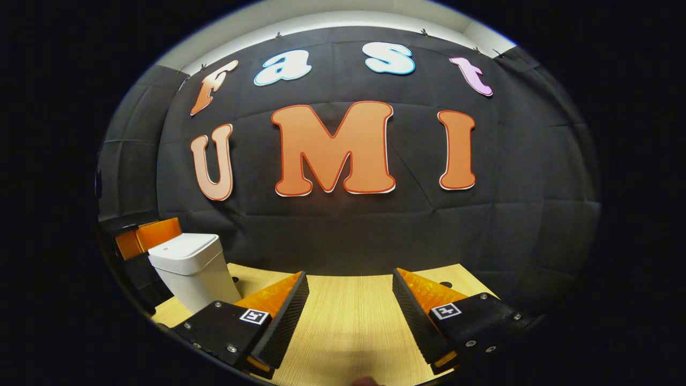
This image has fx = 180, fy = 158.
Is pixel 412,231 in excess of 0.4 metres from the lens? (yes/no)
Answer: Yes.
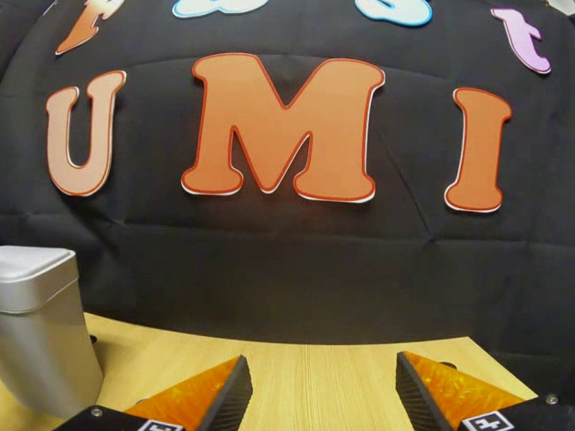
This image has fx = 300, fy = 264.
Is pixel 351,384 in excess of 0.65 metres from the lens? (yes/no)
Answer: No.
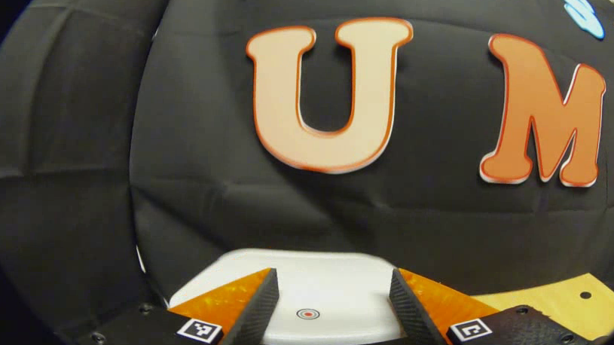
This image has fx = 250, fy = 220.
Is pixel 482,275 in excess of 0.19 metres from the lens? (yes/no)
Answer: Yes.
